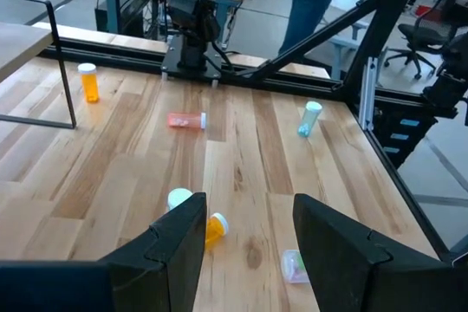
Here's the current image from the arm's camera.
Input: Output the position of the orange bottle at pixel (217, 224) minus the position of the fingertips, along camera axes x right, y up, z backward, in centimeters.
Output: (-2.5, -5.7, -21.5)
